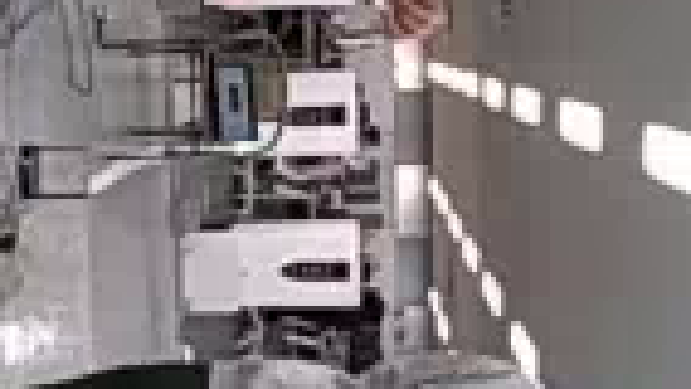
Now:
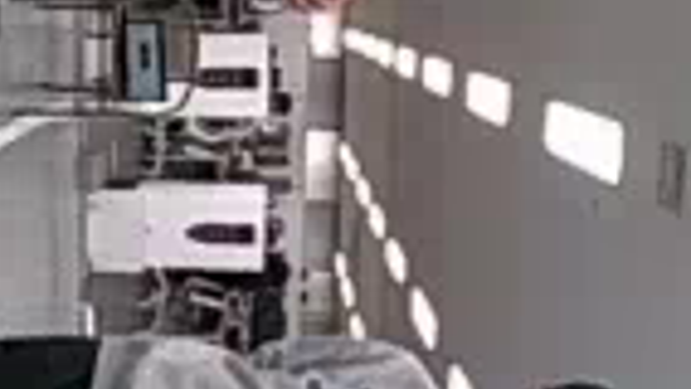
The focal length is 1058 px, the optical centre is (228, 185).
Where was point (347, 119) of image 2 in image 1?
[435, 153]
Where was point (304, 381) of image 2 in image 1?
out of view
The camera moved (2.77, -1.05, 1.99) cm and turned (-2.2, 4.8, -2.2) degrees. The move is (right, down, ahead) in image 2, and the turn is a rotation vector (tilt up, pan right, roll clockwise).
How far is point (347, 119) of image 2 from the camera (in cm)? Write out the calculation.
In image 1: (435, 153)
Lens distortion: small
Corrected for the turn = (435, 153) rotated by (2.2, -4.8, 2.2) degrees = (346, 119)
Parallax in x = 346 - 347 = -1 px, too small to triangulate
Depth by eye ≈ 911.2 cm
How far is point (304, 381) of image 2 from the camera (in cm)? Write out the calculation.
In image 1: out of view, so can't triangulate
Depth by eye ≈ 184.9 cm
